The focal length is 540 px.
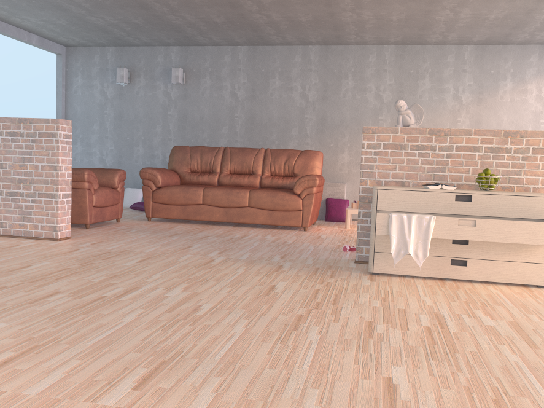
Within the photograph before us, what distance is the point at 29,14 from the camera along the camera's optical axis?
6717 mm

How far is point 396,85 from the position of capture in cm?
763

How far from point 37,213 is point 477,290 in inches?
143

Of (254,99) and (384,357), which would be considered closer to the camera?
(384,357)

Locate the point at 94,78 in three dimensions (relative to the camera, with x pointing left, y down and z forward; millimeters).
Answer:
(2776, -1959, 8502)

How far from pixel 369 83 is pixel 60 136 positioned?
453 centimetres

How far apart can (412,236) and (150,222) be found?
152 inches

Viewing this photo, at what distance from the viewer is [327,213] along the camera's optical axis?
7.56 meters

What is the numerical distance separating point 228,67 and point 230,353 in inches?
258

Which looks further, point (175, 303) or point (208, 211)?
point (208, 211)

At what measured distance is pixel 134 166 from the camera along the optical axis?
8455mm

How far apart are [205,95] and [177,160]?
4.70 ft

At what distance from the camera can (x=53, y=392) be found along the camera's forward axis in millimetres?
1653

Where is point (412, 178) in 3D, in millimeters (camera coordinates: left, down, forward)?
(-1058, -192, 4124)

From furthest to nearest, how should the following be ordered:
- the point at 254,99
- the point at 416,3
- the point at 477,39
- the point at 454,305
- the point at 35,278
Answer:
the point at 254,99 > the point at 477,39 > the point at 416,3 > the point at 35,278 > the point at 454,305

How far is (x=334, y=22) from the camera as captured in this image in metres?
6.56

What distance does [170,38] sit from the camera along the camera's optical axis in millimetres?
7709

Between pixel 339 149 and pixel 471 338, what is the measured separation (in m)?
5.61

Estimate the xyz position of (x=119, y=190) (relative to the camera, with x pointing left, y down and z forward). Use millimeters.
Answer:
(1765, -152, 6278)

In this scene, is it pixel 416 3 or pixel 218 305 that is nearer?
pixel 218 305

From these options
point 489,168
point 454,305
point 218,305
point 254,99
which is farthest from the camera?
point 254,99

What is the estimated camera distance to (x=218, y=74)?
26.6 feet

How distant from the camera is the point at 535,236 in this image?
3359 mm
